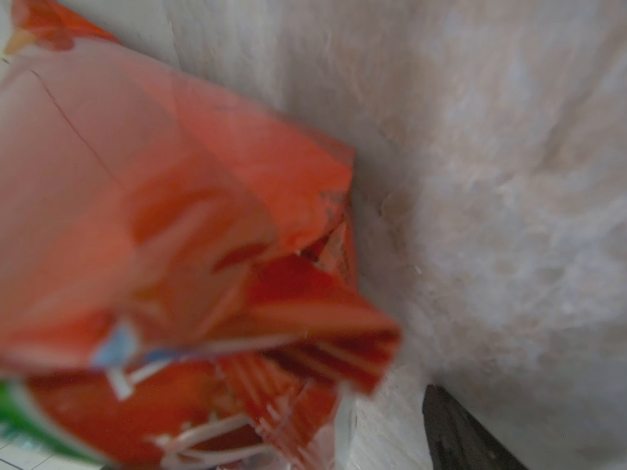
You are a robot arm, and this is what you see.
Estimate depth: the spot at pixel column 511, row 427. 3 inches.
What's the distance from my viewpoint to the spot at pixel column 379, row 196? 3 inches.
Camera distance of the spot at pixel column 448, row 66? 2 inches.
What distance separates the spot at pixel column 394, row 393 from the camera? 4 inches.
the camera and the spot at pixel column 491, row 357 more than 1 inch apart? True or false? True.
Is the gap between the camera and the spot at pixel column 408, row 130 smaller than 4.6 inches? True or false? True.
